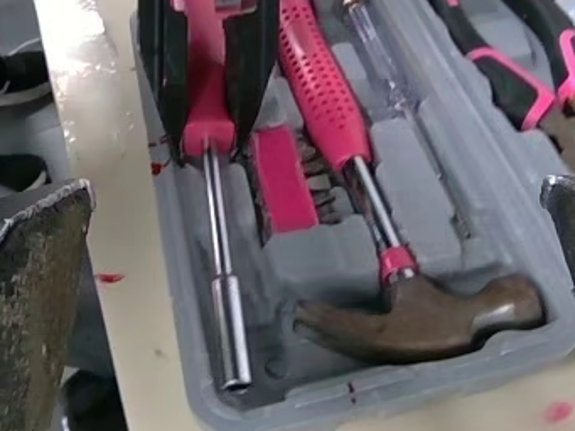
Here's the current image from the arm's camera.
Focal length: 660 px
Prompt: In this photo, does pixel (x=457, y=103) lie less than 0.6 meters from the point the shot was taken from?
Response: Yes.

Prompt: Determine the additional camera distance of pixel (x=203, y=21) over pixel (x=304, y=266).
Response: 0.046 meters.

Prompt: Between pixel (x=449, y=27) and pixel (x=483, y=231), what's closest to the camera?
Response: Pixel (x=483, y=231).

Prompt: distance camera pixel (x=324, y=216)
Response: 0.231 meters.

Prompt: How far back from the lens is pixel (x=179, y=69)?
Response: 0.222 meters.

Prompt: Length of the straight line joining pixel (x=304, y=266) and pixel (x=179, y=69)?
Response: 0.079 meters.

